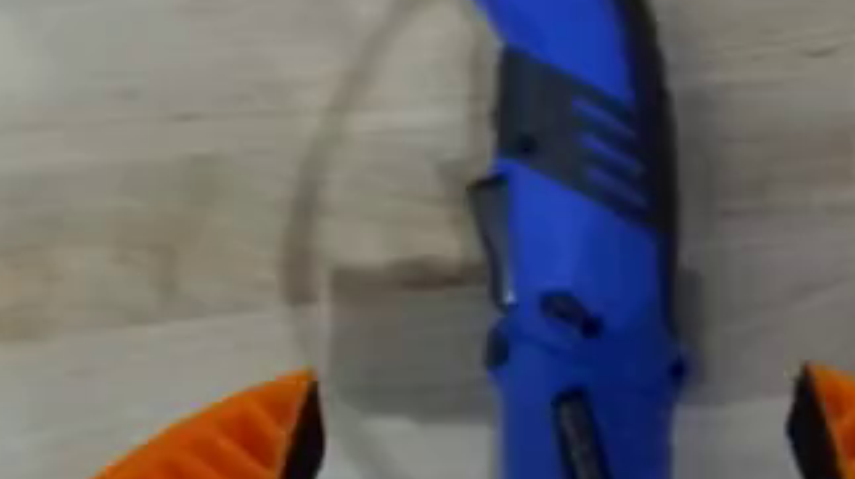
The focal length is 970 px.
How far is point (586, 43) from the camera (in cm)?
23.8
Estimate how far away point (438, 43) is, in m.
0.271
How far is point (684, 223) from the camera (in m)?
0.281
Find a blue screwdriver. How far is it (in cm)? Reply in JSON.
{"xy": [573, 197], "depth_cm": 24.3}
